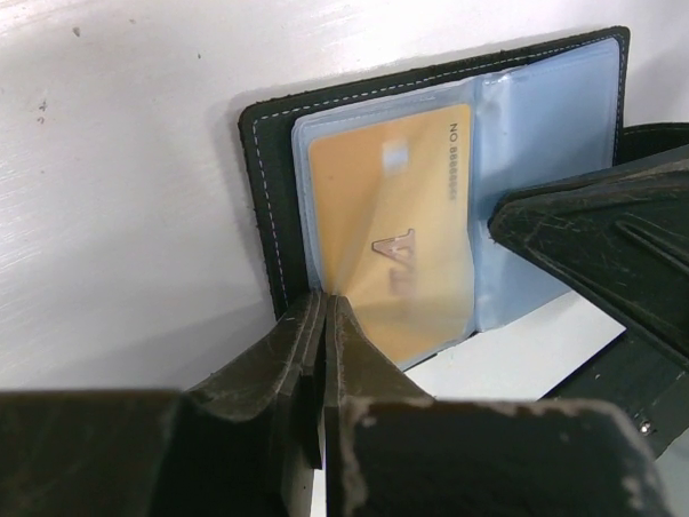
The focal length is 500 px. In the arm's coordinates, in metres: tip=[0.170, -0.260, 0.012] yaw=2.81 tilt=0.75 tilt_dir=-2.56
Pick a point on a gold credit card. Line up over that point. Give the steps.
Gold credit card: pixel (387, 168)
Going straight down, the gripper lands at: (318, 296)
Gap right in the image ≈ 0.020 m
Gap up in the image ≈ 0.038 m
Image right, in the arm's axes = (cos(yaw), sin(yaw)) = (cos(2.81), sin(2.81)) = (-0.946, 0.326)
Image up, in the arm's axes = (-sin(yaw), cos(yaw)) = (-0.326, -0.946)
Move = gap right × image right + gap up × image up = 0.020 × (-0.946, 0.326) + 0.038 × (-0.326, -0.946) = (-0.031, -0.029) m
Target = tip + move = (0.170, -0.260) + (-0.031, -0.029) = (0.139, -0.289) m
Length of the move = √((-0.031)² + (-0.029)²) = 0.042 m
Lined up already (within 0.02 m)? 0.042 ≥ 0.02, so no
